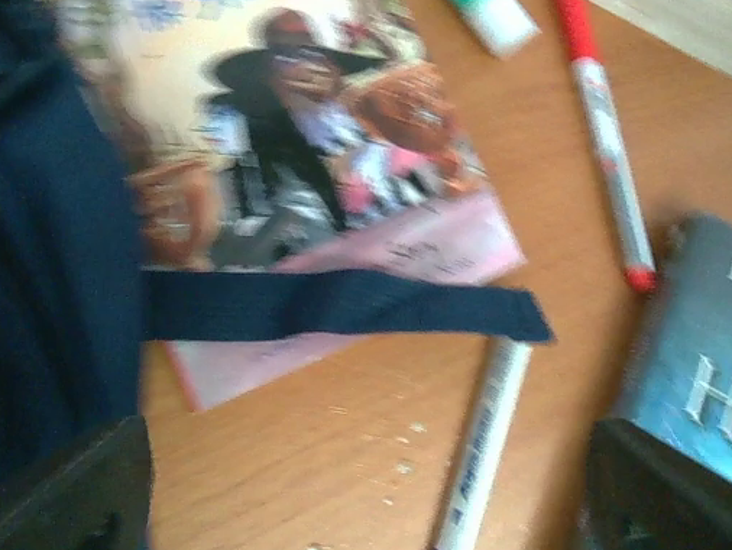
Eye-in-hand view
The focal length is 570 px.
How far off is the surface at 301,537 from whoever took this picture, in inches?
~7.7 in.

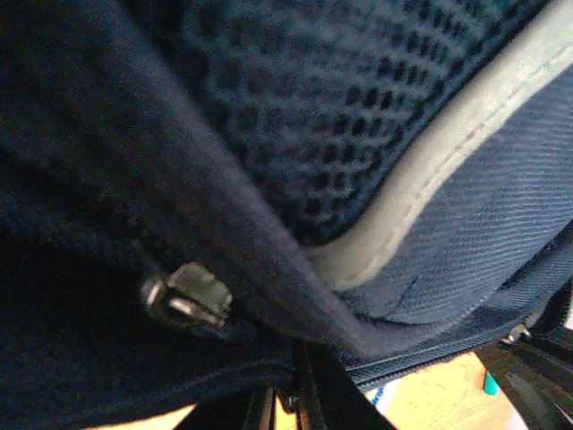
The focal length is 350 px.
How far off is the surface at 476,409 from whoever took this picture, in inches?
~14.6 in.

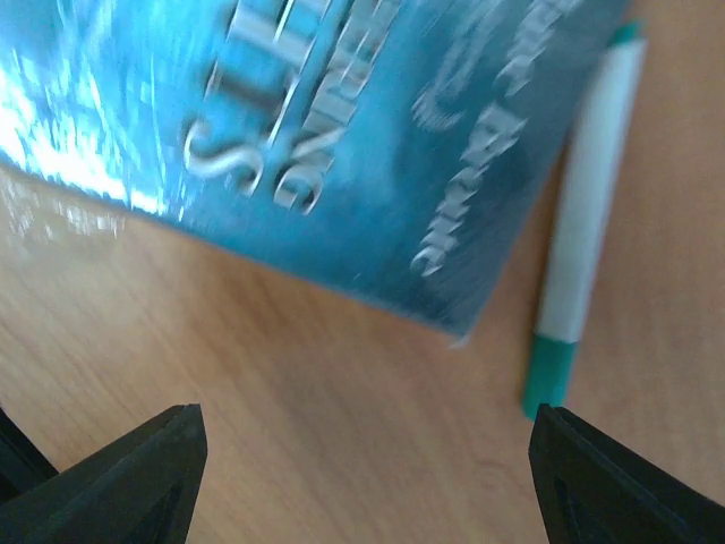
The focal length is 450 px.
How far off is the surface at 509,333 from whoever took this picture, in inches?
~5.6 in.

